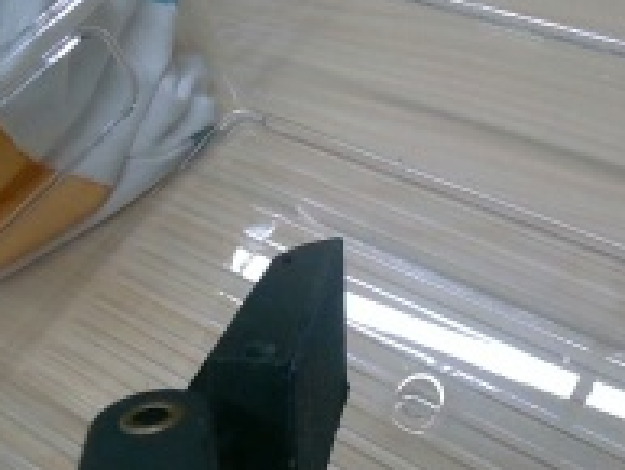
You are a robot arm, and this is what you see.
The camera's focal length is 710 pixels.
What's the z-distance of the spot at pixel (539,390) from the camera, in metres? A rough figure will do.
Approx. 0.19m

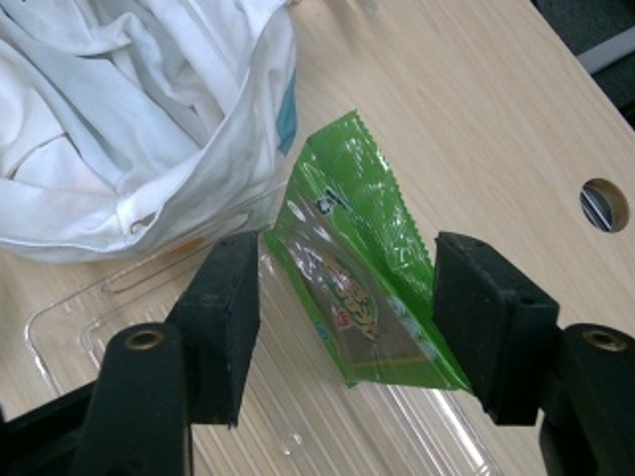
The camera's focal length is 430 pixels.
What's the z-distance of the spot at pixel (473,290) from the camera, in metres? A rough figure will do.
Approx. 0.08m

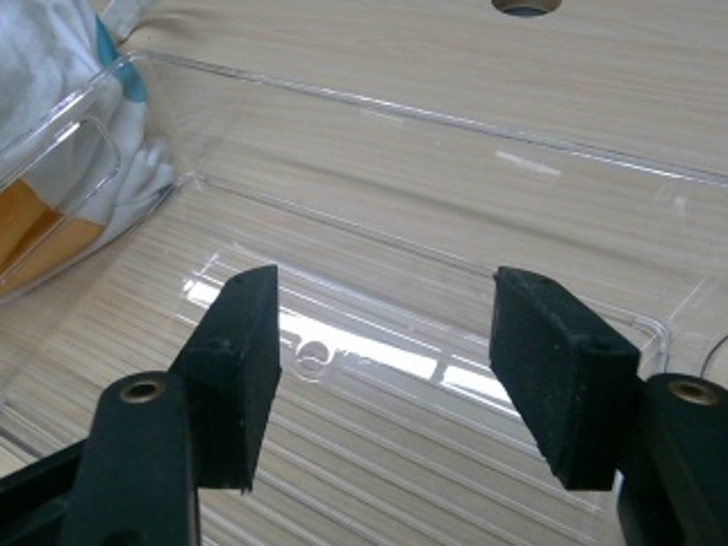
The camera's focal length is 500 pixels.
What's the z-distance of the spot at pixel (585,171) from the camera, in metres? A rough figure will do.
Approx. 0.26m

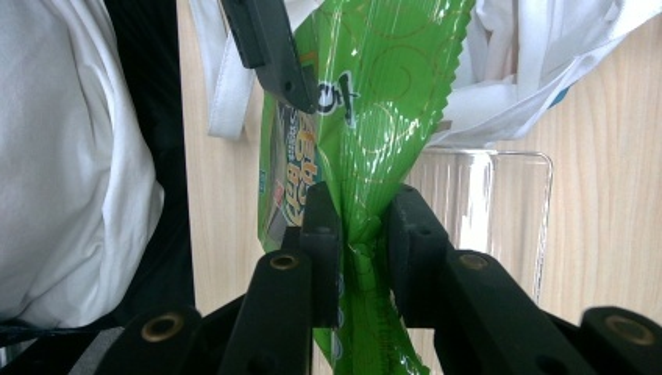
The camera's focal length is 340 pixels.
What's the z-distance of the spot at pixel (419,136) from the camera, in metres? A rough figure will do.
Approx. 0.09m

